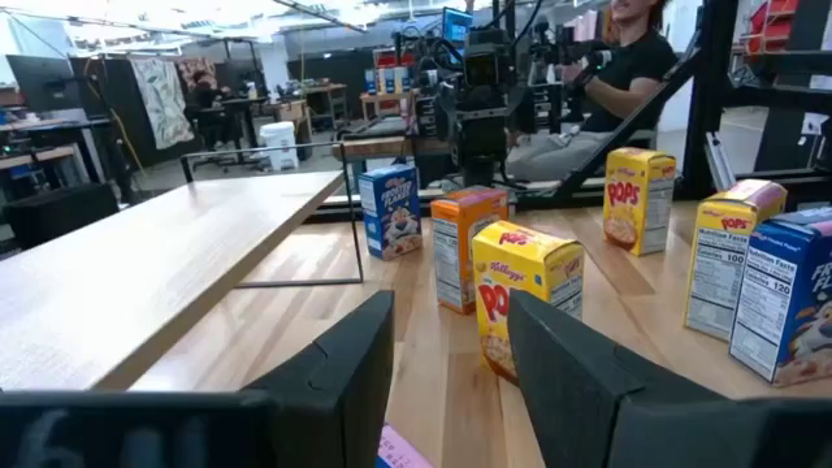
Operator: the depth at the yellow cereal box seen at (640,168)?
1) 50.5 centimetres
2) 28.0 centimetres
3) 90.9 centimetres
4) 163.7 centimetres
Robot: 1) 50.5 centimetres
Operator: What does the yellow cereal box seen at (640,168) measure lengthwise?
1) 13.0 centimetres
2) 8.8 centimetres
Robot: 1) 13.0 centimetres
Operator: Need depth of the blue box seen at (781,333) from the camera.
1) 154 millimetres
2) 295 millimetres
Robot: 2) 295 millimetres
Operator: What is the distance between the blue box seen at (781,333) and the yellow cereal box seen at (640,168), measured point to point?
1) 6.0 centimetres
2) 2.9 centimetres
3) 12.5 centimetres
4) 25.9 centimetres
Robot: 4) 25.9 centimetres
